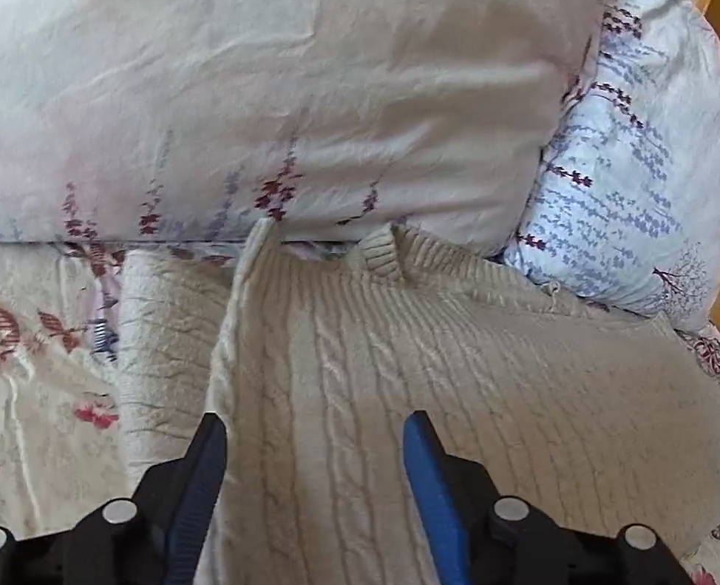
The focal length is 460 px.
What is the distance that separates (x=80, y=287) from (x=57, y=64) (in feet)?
0.360

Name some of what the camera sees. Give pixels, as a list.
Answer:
- cream cable-knit sweater (393, 364)

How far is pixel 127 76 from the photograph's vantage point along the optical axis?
154 mm

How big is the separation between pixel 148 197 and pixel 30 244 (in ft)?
0.268

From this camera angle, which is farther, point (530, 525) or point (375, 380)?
point (375, 380)

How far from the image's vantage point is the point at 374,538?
14.9cm

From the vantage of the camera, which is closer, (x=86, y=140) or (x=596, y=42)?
(x=86, y=140)

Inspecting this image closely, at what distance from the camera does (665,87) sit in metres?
0.345

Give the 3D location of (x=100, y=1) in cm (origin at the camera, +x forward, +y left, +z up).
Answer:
(13.2, 9.9, 11.9)

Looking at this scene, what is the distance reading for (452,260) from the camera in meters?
0.325

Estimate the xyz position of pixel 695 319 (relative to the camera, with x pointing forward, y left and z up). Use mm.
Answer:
(462, -430, -28)

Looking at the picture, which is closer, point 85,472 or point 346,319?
point 85,472

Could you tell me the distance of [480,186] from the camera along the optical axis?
29.3cm

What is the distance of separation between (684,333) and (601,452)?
1.315ft

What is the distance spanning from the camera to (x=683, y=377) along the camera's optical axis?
357mm

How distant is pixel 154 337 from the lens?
17.0cm

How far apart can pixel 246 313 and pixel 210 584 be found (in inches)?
4.48

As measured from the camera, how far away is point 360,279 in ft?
0.910
